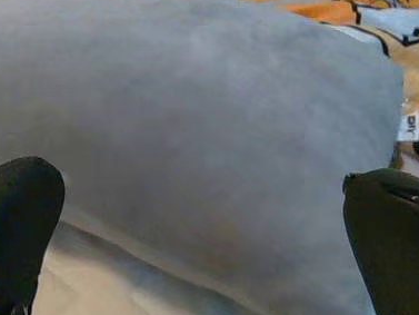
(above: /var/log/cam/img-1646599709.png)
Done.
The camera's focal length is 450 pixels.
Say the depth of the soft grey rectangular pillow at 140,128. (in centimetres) 25.6 cm.
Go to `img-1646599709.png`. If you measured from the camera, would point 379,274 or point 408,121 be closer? Point 379,274.
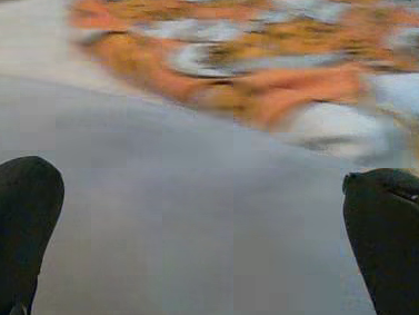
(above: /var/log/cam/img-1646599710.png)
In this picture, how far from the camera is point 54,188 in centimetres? 9.8 cm.
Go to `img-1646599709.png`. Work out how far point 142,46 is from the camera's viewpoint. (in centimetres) 28.9 cm.
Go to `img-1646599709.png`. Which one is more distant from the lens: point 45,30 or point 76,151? Point 45,30.
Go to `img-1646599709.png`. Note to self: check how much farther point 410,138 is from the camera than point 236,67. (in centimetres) 5.8 cm.
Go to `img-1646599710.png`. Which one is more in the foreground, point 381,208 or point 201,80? Point 381,208.
